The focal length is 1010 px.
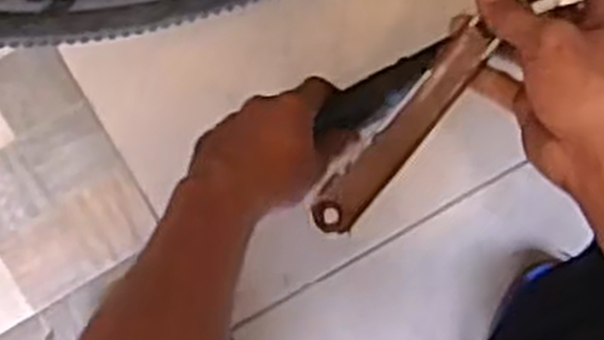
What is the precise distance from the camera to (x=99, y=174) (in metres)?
0.856

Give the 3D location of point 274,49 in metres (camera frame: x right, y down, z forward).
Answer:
(-0.023, -0.100, 0.830)

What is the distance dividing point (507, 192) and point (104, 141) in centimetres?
33.7

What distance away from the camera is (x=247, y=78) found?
0.835 m

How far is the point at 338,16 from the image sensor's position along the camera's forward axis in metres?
0.826

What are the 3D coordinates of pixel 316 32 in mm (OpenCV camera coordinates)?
(12, -114, 828)

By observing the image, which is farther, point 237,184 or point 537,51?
point 237,184

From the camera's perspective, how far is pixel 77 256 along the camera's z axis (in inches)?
33.67

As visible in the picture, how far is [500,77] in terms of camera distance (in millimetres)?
588

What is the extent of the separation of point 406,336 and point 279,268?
121 mm

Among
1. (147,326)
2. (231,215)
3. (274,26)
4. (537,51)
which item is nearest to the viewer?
(147,326)

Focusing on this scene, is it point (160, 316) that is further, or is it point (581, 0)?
point (581, 0)

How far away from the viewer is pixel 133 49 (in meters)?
0.840

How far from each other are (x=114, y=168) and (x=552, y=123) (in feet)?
1.455

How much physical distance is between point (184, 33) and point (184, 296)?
37.7cm

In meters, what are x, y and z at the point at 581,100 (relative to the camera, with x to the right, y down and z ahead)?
(0.141, -0.035, 0.502)

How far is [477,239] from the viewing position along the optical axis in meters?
0.832

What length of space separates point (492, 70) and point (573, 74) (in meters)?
0.085

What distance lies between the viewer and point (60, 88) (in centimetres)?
85.0

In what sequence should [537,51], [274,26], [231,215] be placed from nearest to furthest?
1. [537,51]
2. [231,215]
3. [274,26]

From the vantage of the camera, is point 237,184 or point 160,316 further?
point 237,184

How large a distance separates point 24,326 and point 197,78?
25.8 centimetres

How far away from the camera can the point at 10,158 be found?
0.872 meters
